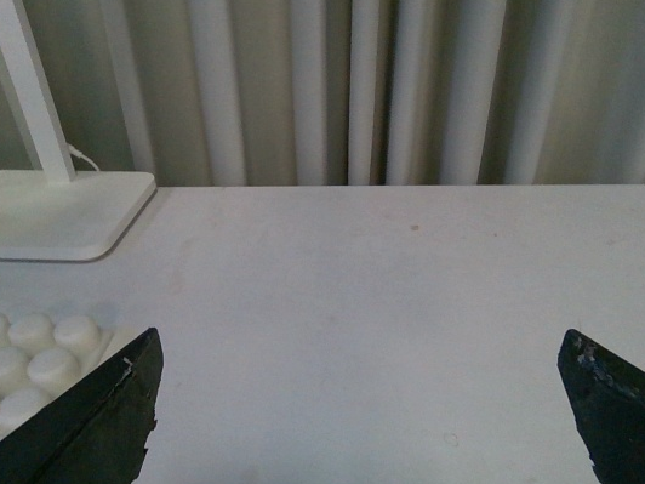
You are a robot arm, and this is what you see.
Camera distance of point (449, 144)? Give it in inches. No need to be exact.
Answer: About 22in.
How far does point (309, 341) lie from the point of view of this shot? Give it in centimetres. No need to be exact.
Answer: 35cm or so.
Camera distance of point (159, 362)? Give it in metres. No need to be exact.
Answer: Maybe 0.10m.
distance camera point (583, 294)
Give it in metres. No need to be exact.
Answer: 0.40m, roughly.
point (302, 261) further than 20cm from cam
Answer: Yes.
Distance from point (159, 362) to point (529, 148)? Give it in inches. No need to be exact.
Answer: Approximately 21in.
